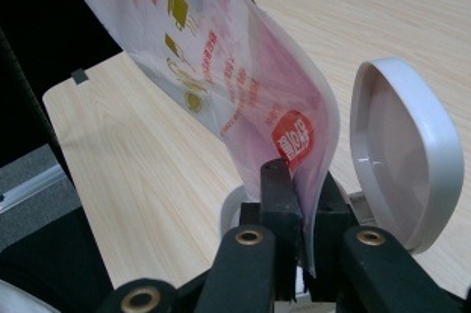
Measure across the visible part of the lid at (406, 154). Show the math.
True size ≈ 7.2 cm
Endpoints: (375, 60), (435, 240)
Size in the image = √((435 - 375)² + (240 - 60)²) = 190 px
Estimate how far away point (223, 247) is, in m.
0.069
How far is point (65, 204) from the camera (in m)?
1.193
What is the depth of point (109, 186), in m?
0.368
